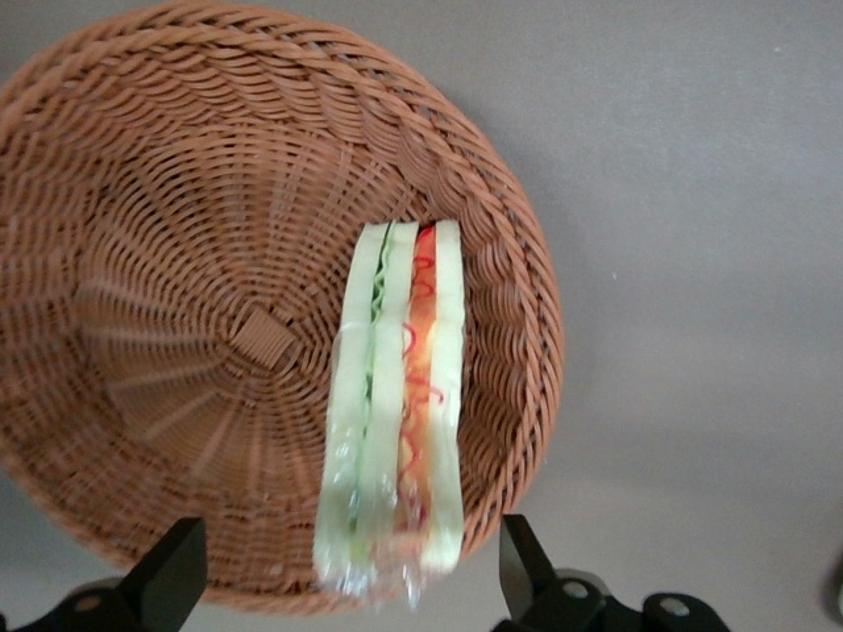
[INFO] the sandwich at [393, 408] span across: 0.050 m
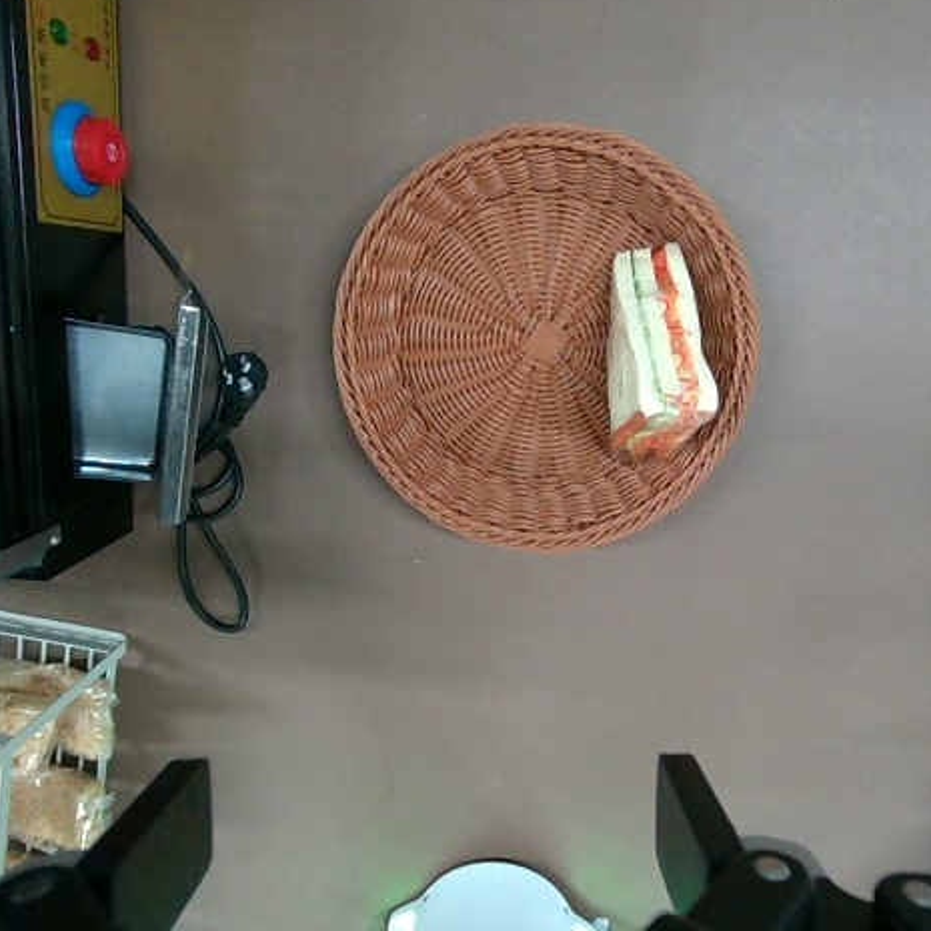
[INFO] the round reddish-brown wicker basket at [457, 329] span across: 0.294 m
